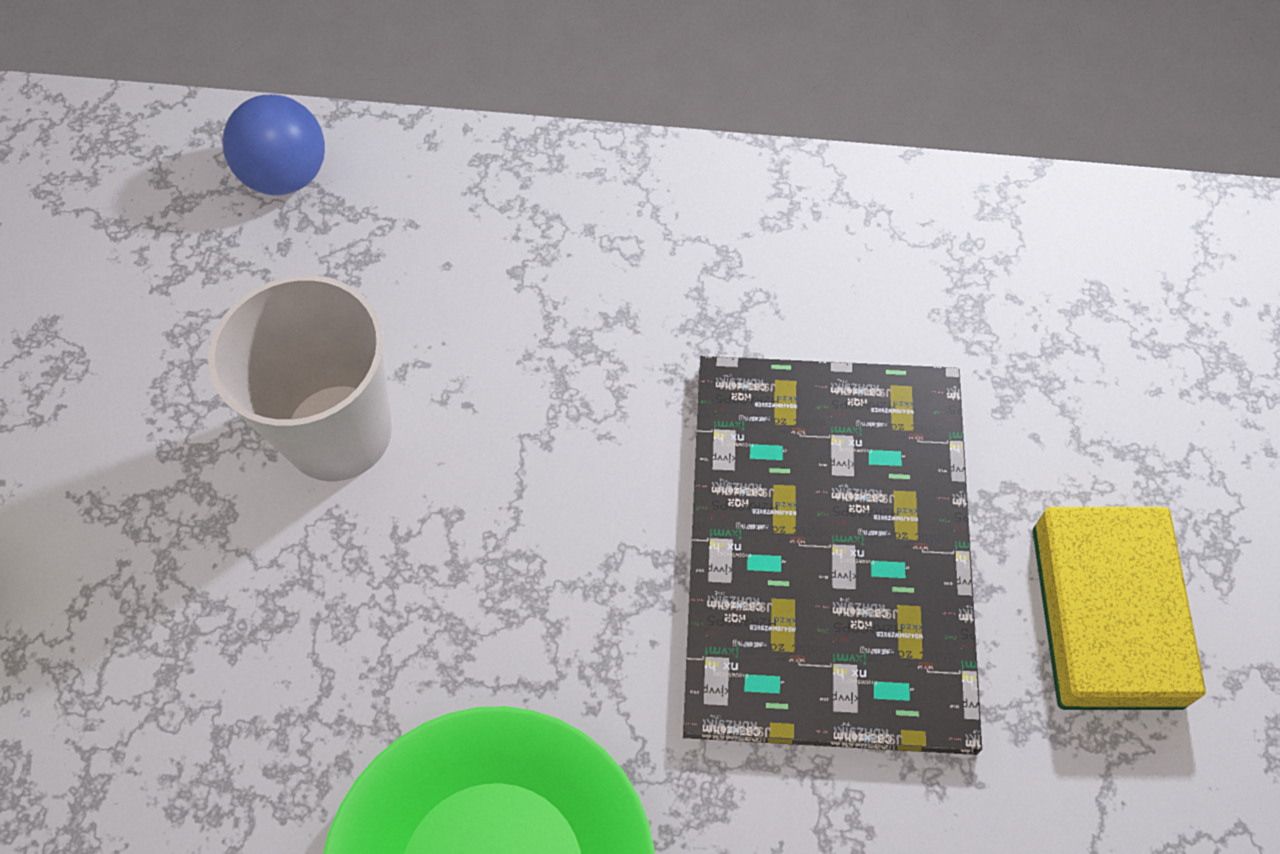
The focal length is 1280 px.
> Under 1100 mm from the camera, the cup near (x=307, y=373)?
Yes.
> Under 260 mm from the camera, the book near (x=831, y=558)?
No.
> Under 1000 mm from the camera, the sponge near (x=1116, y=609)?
Yes.
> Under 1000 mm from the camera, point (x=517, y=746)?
Yes.
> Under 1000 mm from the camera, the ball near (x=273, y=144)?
Yes.
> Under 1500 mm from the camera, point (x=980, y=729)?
Yes.
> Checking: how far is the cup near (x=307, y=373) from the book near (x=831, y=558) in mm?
Measured in 3D, the distance from the cup near (x=307, y=373) to the book near (x=831, y=558) is 289 mm.
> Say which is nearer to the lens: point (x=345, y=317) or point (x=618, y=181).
Of point (x=345, y=317) and point (x=618, y=181), the one in front from the camera's view is point (x=345, y=317).
